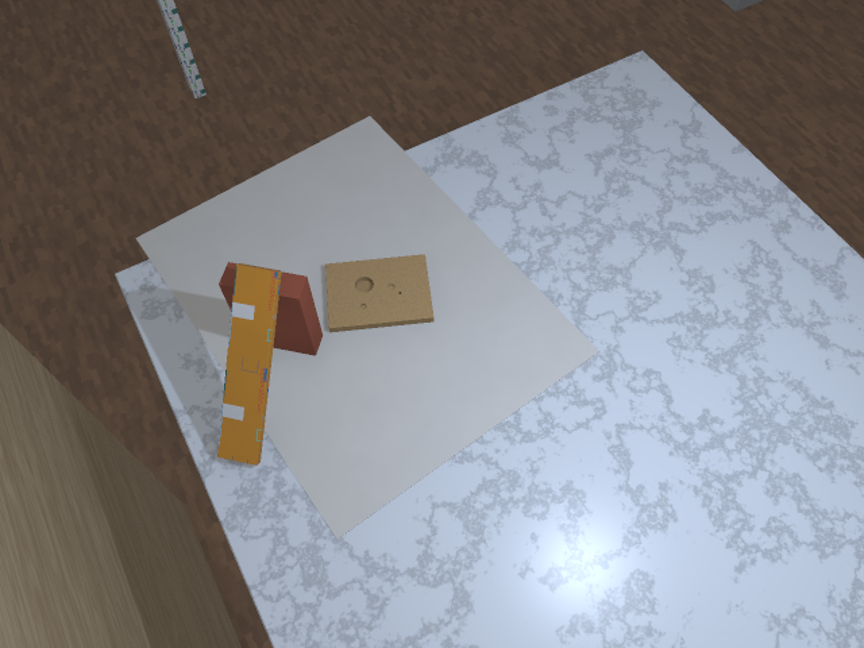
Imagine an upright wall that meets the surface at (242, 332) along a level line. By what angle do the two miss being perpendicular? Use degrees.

42

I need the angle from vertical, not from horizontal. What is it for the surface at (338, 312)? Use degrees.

90

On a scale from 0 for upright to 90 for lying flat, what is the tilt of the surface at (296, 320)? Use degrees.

0

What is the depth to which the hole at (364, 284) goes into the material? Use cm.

1.0

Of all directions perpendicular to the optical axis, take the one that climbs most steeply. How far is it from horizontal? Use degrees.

30

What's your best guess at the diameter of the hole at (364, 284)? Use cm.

2.8

